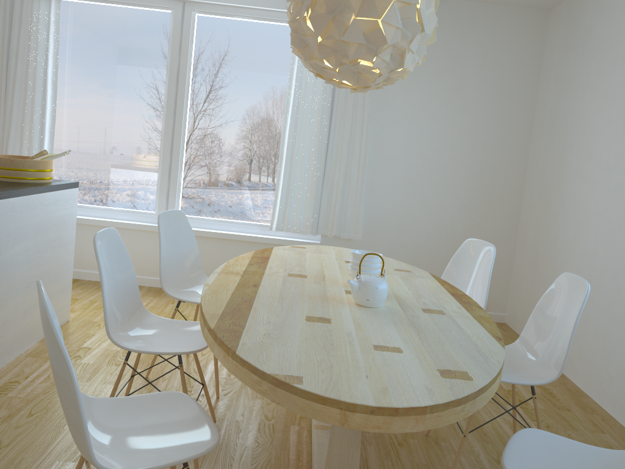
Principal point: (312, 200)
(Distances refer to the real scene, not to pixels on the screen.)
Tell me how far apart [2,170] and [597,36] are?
3929 millimetres

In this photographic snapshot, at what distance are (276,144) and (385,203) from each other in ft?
3.52

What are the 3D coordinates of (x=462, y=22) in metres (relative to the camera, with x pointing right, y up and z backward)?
(1.26, 1.49, -4.54)

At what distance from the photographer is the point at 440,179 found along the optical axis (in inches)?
183

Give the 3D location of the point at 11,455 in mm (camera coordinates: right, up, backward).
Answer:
(-1187, -1006, -2134)

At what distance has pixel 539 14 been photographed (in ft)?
14.9

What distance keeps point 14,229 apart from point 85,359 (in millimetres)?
836

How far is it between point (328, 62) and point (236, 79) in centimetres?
264

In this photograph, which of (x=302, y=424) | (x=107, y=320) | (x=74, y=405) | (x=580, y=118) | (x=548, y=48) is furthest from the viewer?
(x=548, y=48)

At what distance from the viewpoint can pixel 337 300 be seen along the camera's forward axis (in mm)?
2198

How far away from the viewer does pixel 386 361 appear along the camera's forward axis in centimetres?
159

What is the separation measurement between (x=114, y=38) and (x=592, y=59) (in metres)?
3.76

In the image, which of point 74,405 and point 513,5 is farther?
point 513,5

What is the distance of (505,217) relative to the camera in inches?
185

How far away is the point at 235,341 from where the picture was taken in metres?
1.62

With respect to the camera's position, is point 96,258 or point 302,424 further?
point 302,424

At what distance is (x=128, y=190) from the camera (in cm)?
474

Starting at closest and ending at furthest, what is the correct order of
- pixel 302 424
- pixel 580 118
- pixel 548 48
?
1. pixel 302 424
2. pixel 580 118
3. pixel 548 48

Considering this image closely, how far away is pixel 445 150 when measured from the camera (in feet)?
15.2

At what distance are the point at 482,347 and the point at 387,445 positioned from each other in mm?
978

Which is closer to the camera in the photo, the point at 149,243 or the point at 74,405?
the point at 74,405

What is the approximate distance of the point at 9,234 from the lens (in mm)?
2810

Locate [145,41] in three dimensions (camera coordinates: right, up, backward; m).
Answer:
(-1.43, 1.36, -4.62)
